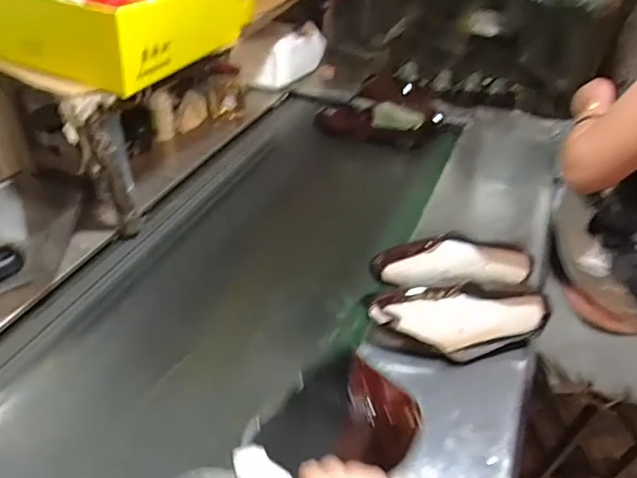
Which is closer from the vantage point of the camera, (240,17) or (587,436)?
(240,17)

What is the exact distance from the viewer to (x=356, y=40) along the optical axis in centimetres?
153.9

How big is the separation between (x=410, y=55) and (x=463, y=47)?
0.150 meters

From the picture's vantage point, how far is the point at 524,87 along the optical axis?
1.576m

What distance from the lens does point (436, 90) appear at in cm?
157.2

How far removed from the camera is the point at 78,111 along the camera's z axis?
2.440 feet

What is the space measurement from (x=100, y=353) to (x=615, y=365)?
85.9 cm

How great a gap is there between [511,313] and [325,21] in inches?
40.77

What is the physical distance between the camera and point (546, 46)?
4.660 ft

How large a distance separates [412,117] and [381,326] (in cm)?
64.4

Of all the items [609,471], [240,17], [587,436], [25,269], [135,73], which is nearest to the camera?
[135,73]

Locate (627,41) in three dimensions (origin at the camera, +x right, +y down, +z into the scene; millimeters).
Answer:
(921, -588, 1607)

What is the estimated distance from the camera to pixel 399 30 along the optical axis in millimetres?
1500

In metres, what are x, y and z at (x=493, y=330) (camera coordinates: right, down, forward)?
(0.255, 0.133, 0.786)

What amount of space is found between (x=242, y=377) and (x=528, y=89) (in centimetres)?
126.1

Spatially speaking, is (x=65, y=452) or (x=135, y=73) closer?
(x=65, y=452)

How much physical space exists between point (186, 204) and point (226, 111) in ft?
1.122

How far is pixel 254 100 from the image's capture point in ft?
4.502

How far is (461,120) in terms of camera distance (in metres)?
1.357

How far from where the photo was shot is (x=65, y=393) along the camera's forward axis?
2.380 ft

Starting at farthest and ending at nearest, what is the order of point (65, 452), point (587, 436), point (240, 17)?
point (587, 436), point (240, 17), point (65, 452)

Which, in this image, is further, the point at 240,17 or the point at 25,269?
the point at 240,17

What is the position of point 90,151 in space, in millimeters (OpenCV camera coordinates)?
(-348, -134, 820)
